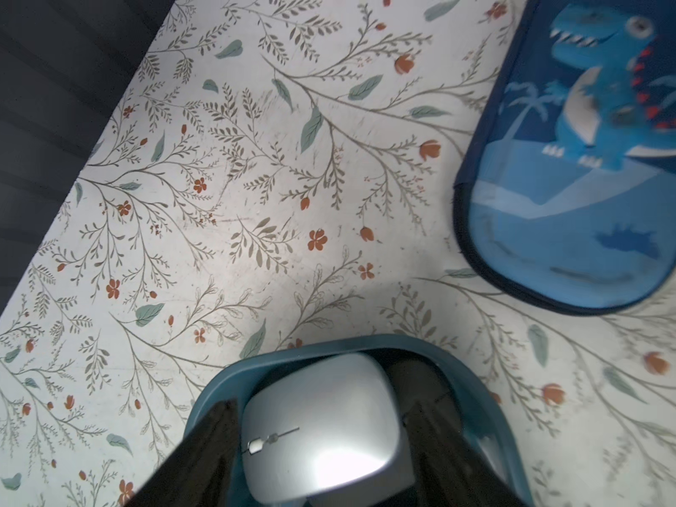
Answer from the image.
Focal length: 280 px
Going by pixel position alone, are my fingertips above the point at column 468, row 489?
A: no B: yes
B
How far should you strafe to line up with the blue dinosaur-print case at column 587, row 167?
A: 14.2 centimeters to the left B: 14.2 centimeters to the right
B
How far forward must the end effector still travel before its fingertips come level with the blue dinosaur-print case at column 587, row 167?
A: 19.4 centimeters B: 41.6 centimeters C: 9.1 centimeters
C
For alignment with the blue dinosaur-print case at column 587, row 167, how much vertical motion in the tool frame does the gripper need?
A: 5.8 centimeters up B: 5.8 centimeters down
A
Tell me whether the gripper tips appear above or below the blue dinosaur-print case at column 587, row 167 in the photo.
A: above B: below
B
